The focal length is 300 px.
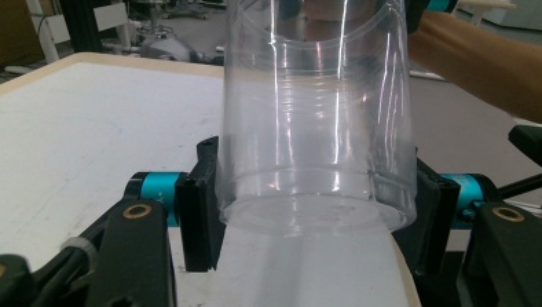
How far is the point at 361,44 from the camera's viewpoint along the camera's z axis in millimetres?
79

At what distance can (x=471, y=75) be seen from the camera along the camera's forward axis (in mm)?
282

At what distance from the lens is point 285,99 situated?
0.254 ft

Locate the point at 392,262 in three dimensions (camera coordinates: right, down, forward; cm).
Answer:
(9.9, 8.8, 23.8)

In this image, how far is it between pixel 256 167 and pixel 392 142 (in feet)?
0.118

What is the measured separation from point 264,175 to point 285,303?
0.162m

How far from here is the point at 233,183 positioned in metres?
0.079

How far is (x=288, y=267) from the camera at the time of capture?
0.744 ft

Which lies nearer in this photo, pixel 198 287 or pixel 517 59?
pixel 198 287

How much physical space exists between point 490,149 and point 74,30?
7.325 ft

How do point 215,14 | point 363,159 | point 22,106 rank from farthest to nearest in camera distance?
point 215,14 > point 22,106 > point 363,159

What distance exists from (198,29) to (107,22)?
1.235 metres

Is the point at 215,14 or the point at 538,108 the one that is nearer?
the point at 538,108

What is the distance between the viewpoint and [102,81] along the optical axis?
0.482 metres

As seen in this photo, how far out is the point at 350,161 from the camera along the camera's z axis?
73 mm

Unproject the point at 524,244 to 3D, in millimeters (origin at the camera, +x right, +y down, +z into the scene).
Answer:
(52, 19, 60)

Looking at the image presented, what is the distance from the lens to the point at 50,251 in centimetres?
22.3

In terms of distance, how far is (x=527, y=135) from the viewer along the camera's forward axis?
1.072 ft

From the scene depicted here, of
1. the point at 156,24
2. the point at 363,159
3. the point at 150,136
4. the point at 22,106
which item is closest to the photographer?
the point at 363,159

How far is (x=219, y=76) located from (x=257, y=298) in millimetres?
454

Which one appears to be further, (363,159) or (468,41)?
(468,41)

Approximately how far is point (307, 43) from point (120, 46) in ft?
9.262

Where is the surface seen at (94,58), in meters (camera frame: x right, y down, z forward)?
(-0.367, -0.197, 0.625)
